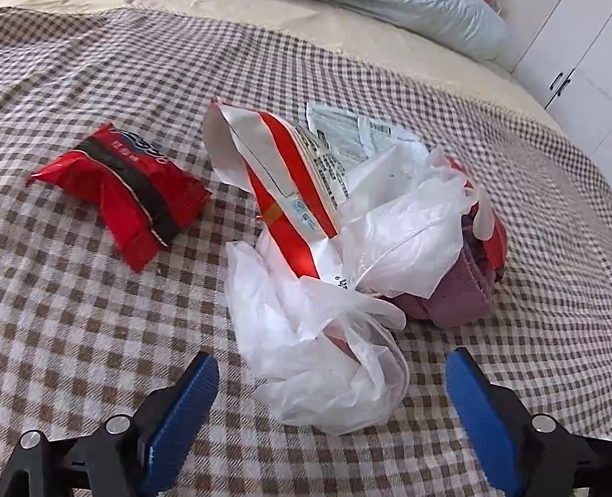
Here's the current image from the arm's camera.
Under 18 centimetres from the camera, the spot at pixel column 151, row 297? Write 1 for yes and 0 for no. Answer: 1
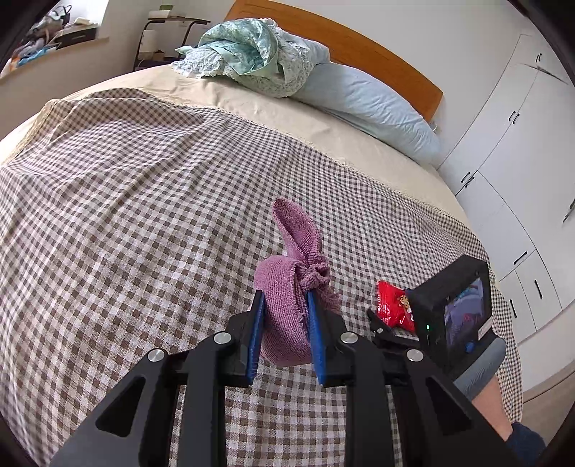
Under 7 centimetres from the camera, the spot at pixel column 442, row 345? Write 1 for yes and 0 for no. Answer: 0
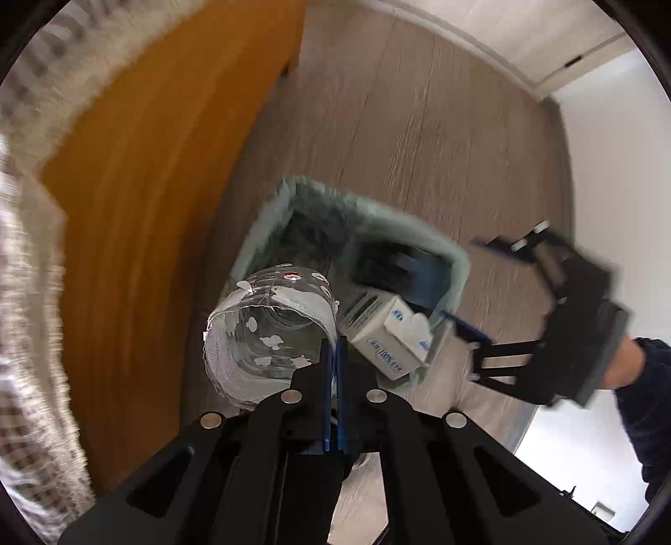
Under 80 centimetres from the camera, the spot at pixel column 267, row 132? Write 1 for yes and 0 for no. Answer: 1
